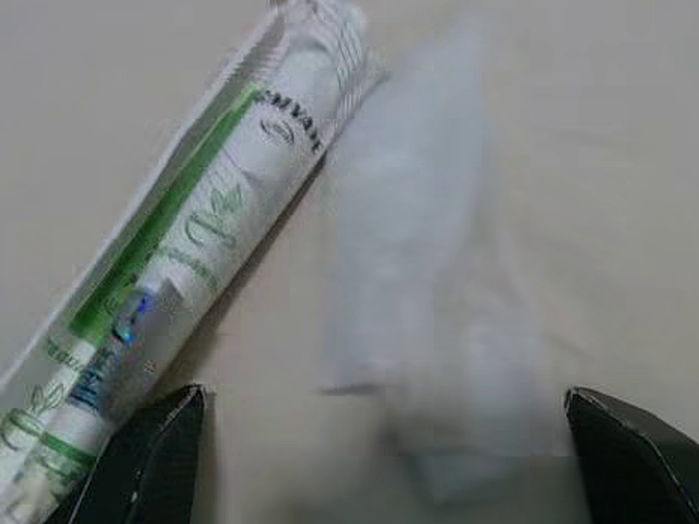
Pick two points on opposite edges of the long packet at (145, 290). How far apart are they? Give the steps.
Actual size ≈ 1.9 cm
Opposite edges: (101, 258), (193, 326)
Size in pixels = √((193 - 101)² + (326 - 258)²) = 114 px
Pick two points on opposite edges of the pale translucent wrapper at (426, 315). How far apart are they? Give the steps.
Actual size ≈ 8.3 cm
Opposite edges: (379, 88), (464, 497)
Size in pixels = √((464 - 379)² + (497 - 88)²) = 418 px
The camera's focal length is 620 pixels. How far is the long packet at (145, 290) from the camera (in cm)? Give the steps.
Depth = focal length × actual size / size in pixels = 620 × 1.9 / 114 = 10.3 cm
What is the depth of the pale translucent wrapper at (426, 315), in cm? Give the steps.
Depth = focal length × actual size / size in pixels = 620 × 8.3 / 418 = 12.3 cm
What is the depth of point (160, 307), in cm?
10.2
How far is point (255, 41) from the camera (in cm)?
11.6
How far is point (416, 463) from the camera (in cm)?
10.7
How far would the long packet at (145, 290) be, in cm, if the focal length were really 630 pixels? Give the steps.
Depth = focal length × actual size / size in pixels = 630 × 1.9 / 114 = 10.5 cm
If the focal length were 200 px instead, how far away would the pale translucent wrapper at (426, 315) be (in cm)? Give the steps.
Depth = focal length × actual size / size in pixels = 200 × 8.3 / 418 = 4.0 cm
